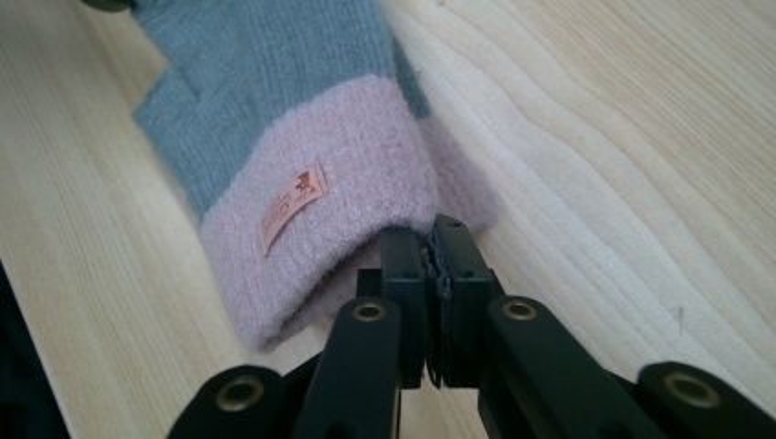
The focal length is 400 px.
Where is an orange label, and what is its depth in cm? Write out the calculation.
Location: (306, 189)
Opposite edges: (260, 238), (321, 173)
Span in the image = √((321 − 260)² + (238 − 173)²) = 89 px
Real span ≈ 3.3 cm
Depth = focal length × real span / span in the image = 400 × 3.3 / 89 = 14.8 cm
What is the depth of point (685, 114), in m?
0.163
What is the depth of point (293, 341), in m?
0.155
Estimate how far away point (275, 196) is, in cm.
14.3
